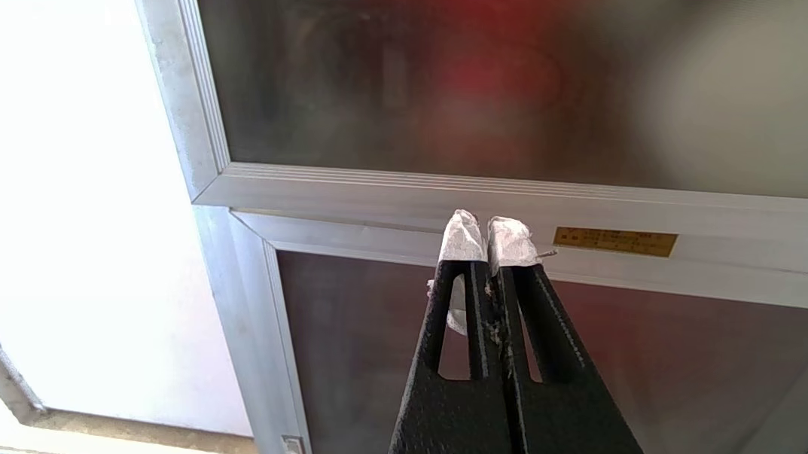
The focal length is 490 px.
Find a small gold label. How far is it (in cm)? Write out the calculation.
Pixel: (614, 242)
Opposite edges: (554, 238), (674, 246)
Apparent span = √((674 - 554)² + (246 - 238)²) = 120 px
Real span ≈ 9.0 cm
Depth = focal length · real span / apparent span = 490 · 9.0 / 120 = 36.8 cm
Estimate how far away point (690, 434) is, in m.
0.507
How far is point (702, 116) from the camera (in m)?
0.321
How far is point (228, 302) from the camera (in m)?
0.455
